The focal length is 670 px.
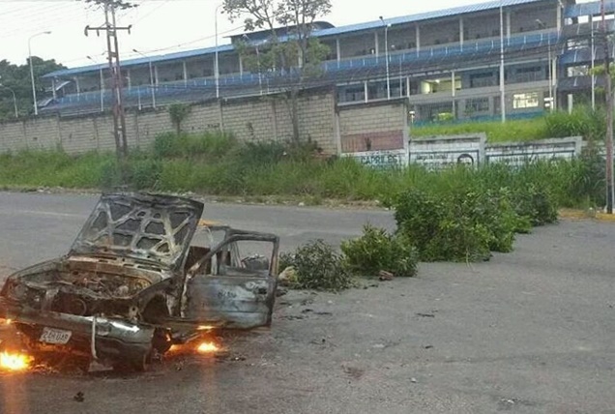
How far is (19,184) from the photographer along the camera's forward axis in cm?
3167

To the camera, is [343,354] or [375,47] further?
[375,47]

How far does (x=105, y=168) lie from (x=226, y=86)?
27.4 meters

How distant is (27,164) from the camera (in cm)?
3366

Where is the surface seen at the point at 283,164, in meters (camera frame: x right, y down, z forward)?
(-0.88, -1.56, 24.73)

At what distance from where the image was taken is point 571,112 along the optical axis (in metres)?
24.0

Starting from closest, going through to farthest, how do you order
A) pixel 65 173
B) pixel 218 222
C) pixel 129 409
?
pixel 129 409
pixel 218 222
pixel 65 173

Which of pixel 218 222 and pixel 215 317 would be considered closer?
pixel 215 317

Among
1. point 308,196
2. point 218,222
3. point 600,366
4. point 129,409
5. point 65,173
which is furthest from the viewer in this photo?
point 65,173

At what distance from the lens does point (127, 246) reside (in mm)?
6430

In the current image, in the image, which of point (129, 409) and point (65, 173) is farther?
point (65, 173)

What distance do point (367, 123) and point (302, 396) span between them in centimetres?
1969

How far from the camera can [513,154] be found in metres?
22.2

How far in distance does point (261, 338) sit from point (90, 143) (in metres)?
27.6

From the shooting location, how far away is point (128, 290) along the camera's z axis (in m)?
5.71

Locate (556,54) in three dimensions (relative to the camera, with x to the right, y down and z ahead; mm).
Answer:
(18138, -11094, 48469)

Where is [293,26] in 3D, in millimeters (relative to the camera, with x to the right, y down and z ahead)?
(-564, -7250, 26750)

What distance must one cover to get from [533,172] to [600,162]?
6.44ft

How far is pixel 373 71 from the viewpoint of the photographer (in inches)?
2012

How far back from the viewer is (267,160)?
25375 mm

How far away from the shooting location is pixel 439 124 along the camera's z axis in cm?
4131

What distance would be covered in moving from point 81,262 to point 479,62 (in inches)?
1838

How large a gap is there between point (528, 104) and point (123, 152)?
3351 centimetres
